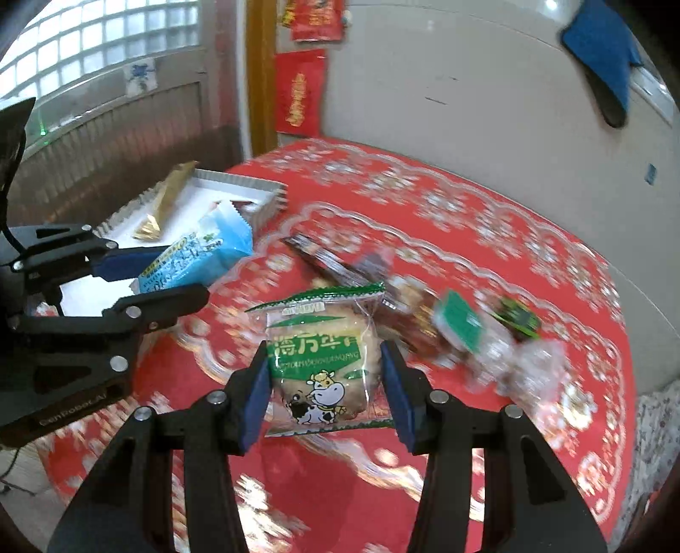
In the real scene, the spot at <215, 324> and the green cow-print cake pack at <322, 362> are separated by 159 mm, point to point.
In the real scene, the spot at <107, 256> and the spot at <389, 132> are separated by 623 mm, point to point.
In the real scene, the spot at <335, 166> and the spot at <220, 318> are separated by 377 mm, point to point.
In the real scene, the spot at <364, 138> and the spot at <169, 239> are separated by 521 mm, point to point.
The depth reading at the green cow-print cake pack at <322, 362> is 110 mm.
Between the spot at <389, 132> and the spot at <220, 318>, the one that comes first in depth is the spot at <220, 318>.
